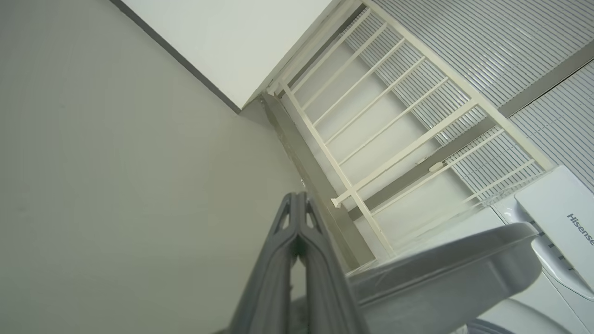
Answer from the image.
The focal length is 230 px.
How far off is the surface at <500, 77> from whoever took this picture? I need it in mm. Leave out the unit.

1085

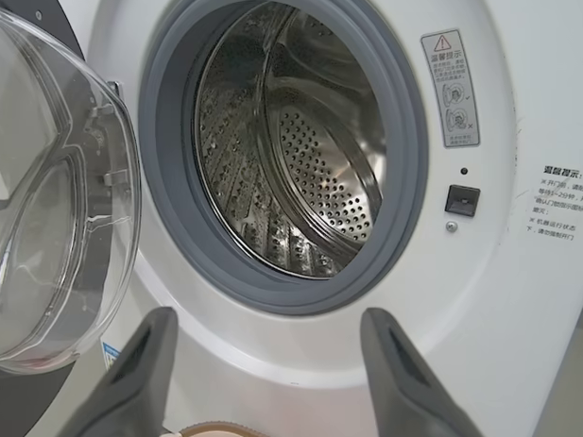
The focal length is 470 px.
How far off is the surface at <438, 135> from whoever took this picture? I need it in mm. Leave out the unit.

389

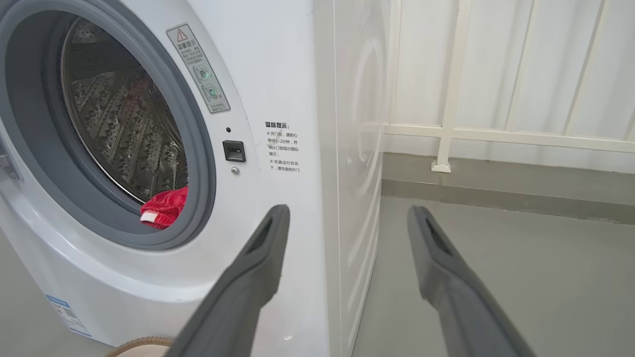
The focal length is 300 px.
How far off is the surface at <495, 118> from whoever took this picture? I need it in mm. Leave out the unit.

1201

